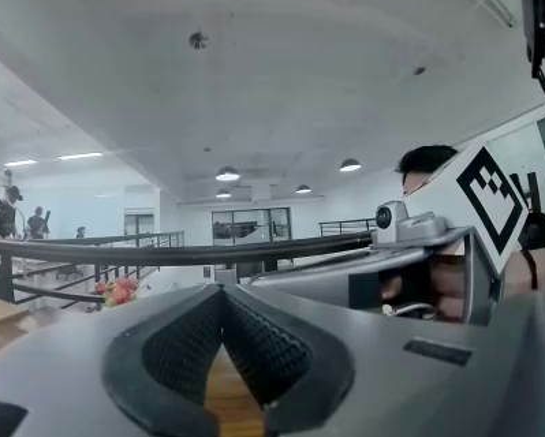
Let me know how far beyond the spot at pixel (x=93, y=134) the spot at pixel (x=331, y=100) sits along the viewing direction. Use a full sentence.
The spot at pixel (x=331, y=100) sits deeper in the scene than the spot at pixel (x=93, y=134), by 5.9 ft.
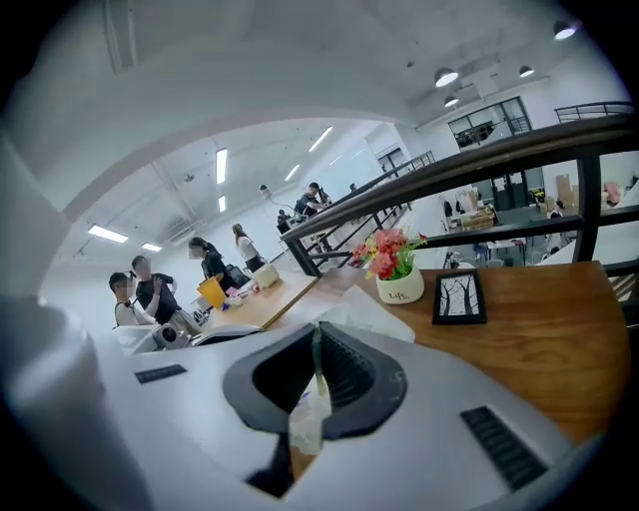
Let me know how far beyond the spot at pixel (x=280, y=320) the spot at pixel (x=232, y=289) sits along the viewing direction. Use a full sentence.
The spot at pixel (x=232, y=289) sits deeper in the scene than the spot at pixel (x=280, y=320), by 2.5 ft.
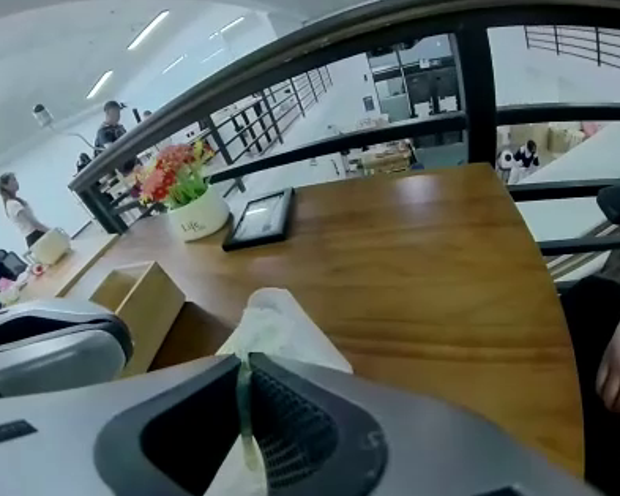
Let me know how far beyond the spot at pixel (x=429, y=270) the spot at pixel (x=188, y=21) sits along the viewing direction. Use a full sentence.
The spot at pixel (x=188, y=21) sits deeper in the scene than the spot at pixel (x=429, y=270), by 8.7 ft.
